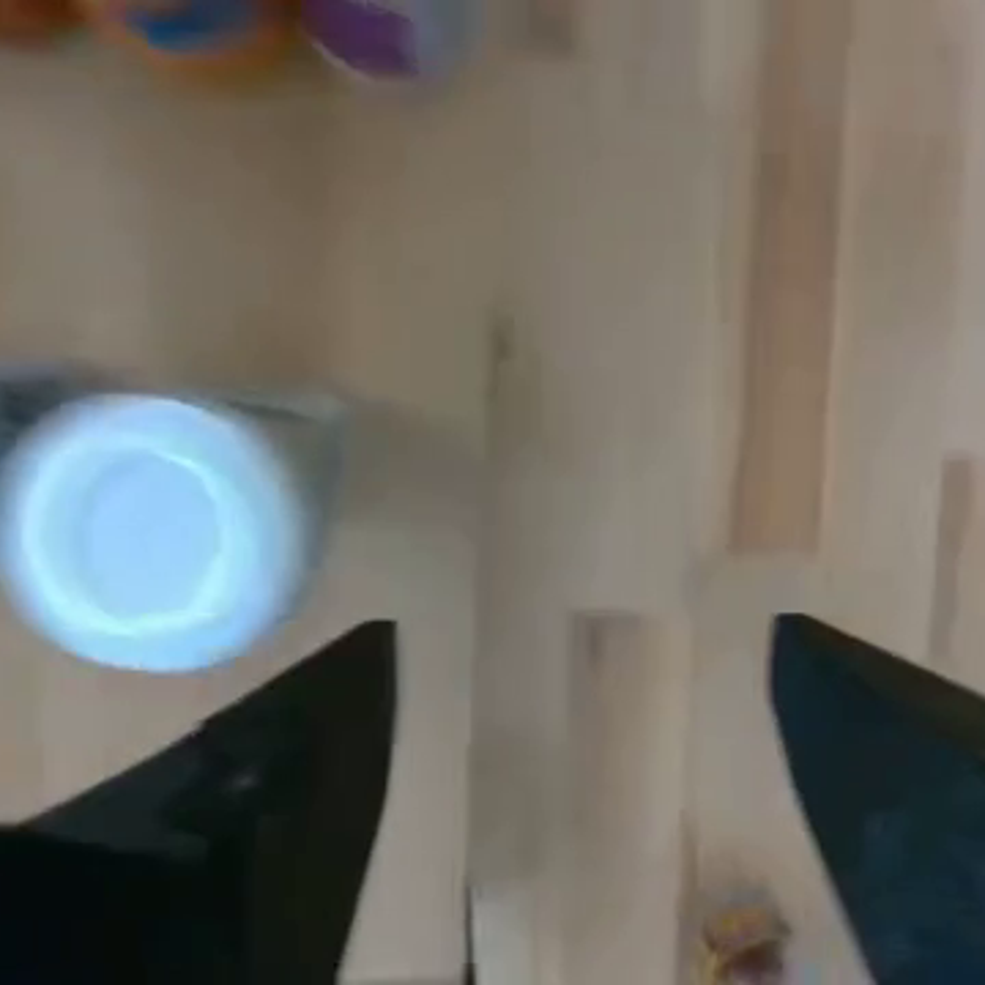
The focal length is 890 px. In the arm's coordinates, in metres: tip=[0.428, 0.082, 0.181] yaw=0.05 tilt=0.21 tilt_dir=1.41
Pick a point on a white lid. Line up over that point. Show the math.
White lid: pixel (149, 518)
Spot straight below the gripper: (512, 476)
Offset right in the picture ~ -0.064 m
Offset up in the picture ~ 0.012 m (measured parallel to the ground, though from here the point appears below the landing spot)
Picture right, in the arm's axes = (cos(yaw), sin(yaw)) = (cos(0.05), sin(0.05)) = (0.999, 0.050)
Picture up, in the arm's axes = (-sin(yaw), cos(yaw)) = (-0.050, 0.999)
Move = offset right * picture right + offset up * picture up = -0.064 * (0.999, 0.050) + 0.012 * (-0.050, 0.999) = (-0.065, 0.009) m
Goal = tip + move = (0.428, 0.082) + (-0.065, 0.009) = (0.363, 0.091) m
Length of the move = sqrt((-0.065)**2 + 0.009**2) = 0.066 m
Lined up before the move (within 0.02 m)? 0.066 >= 0.02, so no
